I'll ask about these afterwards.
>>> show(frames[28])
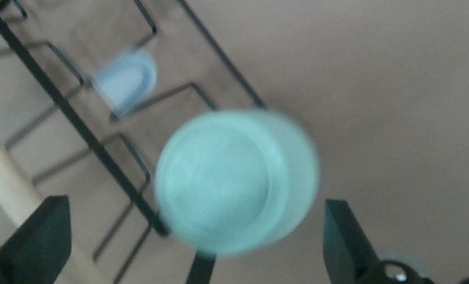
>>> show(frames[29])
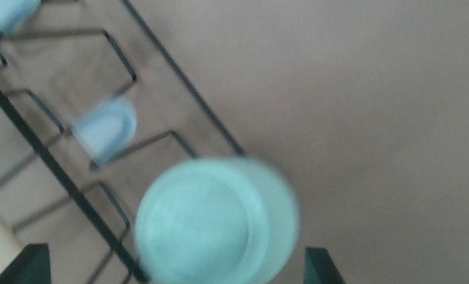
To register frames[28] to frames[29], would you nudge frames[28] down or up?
down

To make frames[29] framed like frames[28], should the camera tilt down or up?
down

